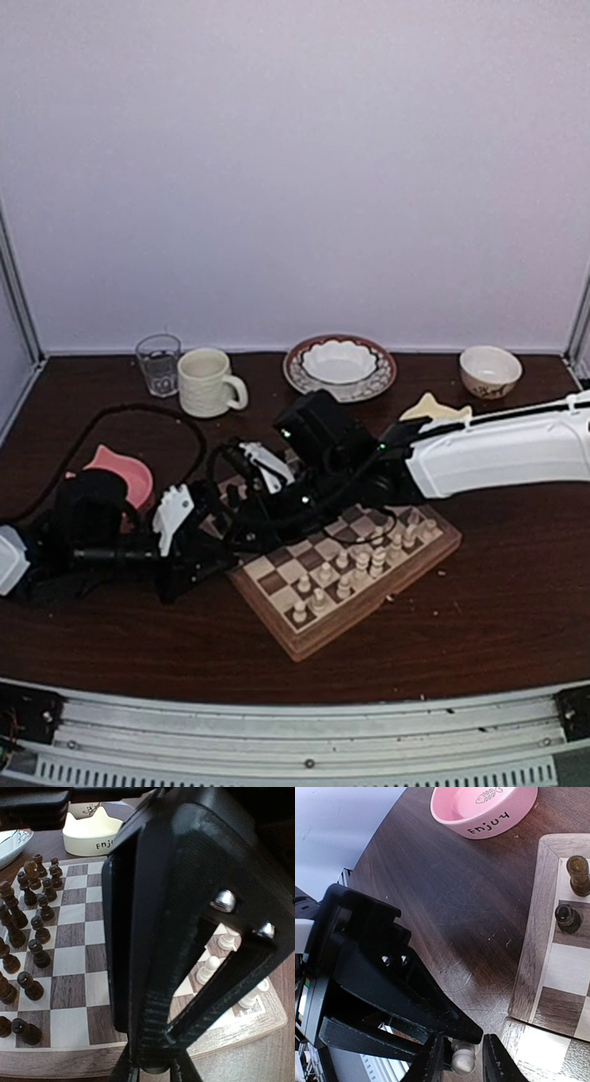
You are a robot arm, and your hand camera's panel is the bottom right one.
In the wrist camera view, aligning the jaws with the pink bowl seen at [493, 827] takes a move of 0.032 meters to the right and 0.108 meters up.
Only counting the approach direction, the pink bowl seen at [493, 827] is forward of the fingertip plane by 0.152 meters.
